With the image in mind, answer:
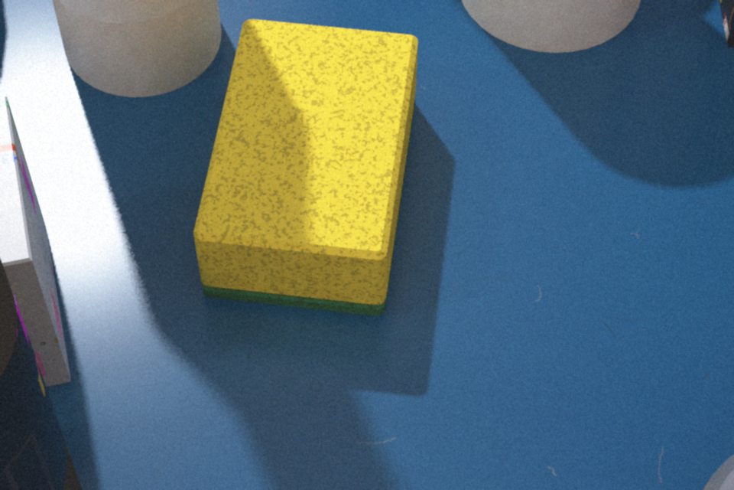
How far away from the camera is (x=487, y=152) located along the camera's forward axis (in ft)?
1.801

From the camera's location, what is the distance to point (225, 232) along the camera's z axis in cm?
48.4

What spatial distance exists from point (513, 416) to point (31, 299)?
15.6 centimetres

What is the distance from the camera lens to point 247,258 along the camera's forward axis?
1.607 feet

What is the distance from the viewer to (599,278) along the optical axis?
51.9 centimetres

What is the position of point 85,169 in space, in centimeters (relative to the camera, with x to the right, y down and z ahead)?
(-10.1, -2.7, 54.4)

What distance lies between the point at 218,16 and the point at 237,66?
52 mm

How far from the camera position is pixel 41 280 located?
1.498 feet

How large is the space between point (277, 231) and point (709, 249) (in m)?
0.153

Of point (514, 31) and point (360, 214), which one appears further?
point (514, 31)

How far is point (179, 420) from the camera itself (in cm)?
48.7

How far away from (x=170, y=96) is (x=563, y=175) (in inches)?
5.82

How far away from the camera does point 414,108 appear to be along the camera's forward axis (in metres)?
0.561

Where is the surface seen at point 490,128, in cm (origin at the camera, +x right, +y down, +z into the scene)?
(4.5, -4.3, 55.5)

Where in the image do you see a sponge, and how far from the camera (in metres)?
(309, 168), 0.499 metres

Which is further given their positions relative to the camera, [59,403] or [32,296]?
[59,403]

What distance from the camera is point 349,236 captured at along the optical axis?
1.585ft

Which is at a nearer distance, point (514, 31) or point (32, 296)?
point (32, 296)
